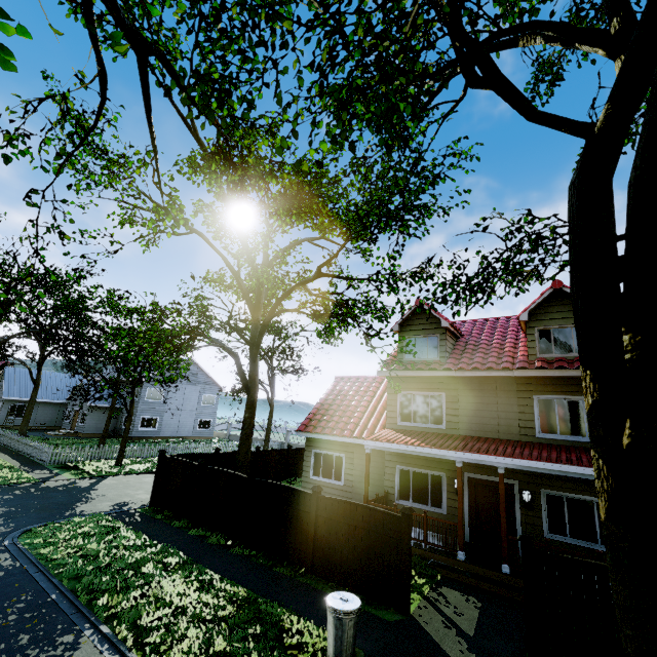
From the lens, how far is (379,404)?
657 inches

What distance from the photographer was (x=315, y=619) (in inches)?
284

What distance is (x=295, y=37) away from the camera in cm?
515

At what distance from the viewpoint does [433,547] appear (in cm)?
1062

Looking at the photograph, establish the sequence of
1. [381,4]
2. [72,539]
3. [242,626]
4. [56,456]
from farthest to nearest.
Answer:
1. [56,456]
2. [72,539]
3. [242,626]
4. [381,4]

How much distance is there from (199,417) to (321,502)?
1385 inches

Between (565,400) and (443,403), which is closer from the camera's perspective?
(565,400)

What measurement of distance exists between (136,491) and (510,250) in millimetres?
19375

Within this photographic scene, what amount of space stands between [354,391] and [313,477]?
4.97m

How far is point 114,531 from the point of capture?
37.1 feet

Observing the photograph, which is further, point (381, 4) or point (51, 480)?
point (51, 480)

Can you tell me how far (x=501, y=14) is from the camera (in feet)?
25.5

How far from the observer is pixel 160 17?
261 inches

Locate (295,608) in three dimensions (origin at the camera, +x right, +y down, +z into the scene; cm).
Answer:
(-77, 644, 756)

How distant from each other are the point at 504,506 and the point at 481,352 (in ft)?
18.6

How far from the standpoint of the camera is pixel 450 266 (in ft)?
30.8

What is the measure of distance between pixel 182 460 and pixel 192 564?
495 cm

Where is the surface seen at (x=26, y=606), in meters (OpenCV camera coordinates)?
(-6.50, 5.97, 7.06)

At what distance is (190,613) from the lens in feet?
23.0

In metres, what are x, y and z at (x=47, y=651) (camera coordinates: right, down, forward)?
(-5.02, 5.77, 5.88)

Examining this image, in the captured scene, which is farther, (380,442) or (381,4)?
(380,442)

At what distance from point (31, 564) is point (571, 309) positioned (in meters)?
18.0

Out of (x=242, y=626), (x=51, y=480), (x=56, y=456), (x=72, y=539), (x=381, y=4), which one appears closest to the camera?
(x=381, y=4)
